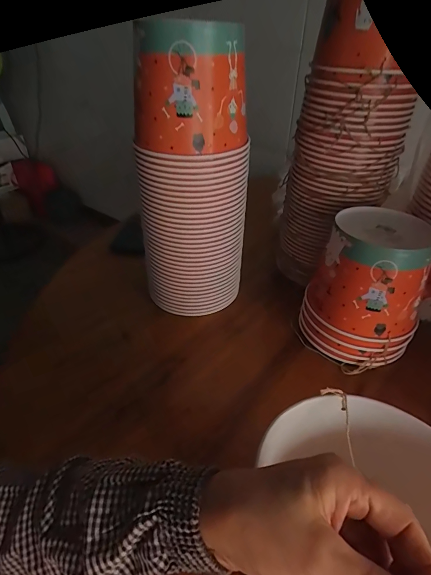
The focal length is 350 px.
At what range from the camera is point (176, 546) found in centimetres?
18.5

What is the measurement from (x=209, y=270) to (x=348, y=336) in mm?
233

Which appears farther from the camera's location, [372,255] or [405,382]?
[405,382]

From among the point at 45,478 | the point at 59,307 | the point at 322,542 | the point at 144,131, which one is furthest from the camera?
the point at 59,307

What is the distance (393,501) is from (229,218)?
1.345ft

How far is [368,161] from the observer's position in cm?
51.0

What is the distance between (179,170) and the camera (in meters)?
0.43

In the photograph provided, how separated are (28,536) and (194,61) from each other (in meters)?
0.44

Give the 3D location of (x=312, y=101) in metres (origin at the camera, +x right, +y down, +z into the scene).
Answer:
(0.141, -0.268, 0.504)

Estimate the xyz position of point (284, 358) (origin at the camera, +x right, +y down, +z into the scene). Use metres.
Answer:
(0.104, 0.107, 0.524)

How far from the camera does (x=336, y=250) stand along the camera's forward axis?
0.46 meters

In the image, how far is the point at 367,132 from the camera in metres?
0.48

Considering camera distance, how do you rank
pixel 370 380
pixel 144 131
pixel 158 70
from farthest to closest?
pixel 370 380
pixel 144 131
pixel 158 70

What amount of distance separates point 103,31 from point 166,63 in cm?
8.6

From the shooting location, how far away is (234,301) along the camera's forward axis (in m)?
0.61

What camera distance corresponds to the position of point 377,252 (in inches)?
17.13

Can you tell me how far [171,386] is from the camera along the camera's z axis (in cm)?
47.6

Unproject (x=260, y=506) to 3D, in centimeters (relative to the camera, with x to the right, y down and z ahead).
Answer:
(2.2, 11.0, 17.5)

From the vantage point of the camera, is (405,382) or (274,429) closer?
(274,429)

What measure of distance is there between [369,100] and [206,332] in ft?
1.30

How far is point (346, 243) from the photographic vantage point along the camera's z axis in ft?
1.47

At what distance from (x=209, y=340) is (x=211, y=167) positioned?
259 millimetres

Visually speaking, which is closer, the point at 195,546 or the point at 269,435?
the point at 195,546
